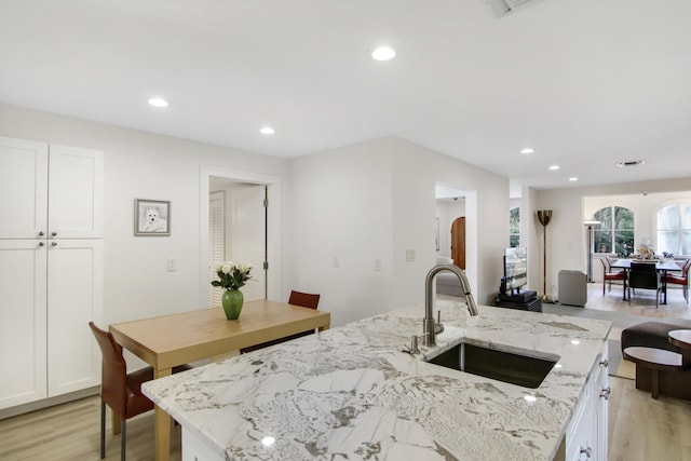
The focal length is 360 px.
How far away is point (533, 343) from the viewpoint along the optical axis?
60.3 inches

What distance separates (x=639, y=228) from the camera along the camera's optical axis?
9688 mm

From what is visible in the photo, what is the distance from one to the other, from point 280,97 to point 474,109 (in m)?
1.48

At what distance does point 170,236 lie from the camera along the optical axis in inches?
138

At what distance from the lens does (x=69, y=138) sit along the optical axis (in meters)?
2.95

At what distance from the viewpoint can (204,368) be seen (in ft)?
4.26

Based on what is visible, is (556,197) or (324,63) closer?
(324,63)

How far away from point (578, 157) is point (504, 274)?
1.90m

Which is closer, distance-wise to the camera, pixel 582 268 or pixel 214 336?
pixel 214 336

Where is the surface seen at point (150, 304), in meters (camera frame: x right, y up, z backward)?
(-1.80, -0.69, -3.36)

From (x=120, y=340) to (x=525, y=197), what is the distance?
729 centimetres

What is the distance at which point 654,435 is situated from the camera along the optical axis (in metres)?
2.50

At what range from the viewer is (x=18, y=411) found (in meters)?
2.73

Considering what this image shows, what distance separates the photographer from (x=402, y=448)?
31.3 inches

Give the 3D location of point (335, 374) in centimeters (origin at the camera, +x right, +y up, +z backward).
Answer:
(-3, -48, -122)

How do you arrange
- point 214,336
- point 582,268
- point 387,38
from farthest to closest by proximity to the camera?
point 582,268, point 214,336, point 387,38

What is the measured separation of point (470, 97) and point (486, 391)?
2.12 metres

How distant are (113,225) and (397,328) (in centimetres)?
270

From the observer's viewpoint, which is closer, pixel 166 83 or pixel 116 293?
pixel 166 83

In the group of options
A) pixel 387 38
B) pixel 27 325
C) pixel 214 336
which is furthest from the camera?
pixel 27 325

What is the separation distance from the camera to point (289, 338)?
3141 millimetres

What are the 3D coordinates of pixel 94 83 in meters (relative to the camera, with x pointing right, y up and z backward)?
(-1.61, 0.94, -2.33)

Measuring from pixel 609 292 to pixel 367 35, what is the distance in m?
9.51
